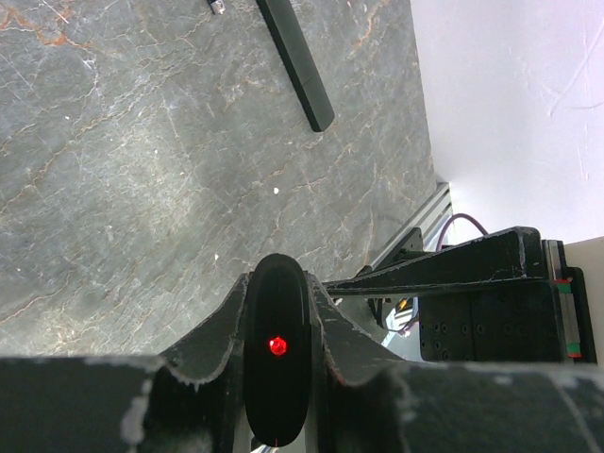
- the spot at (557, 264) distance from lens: 17.1 cm
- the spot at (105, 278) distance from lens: 25.3 cm
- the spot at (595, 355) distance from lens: 15.8 cm
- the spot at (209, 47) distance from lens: 32.6 cm
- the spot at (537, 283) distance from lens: 16.9 cm
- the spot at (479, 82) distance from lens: 73.1 cm
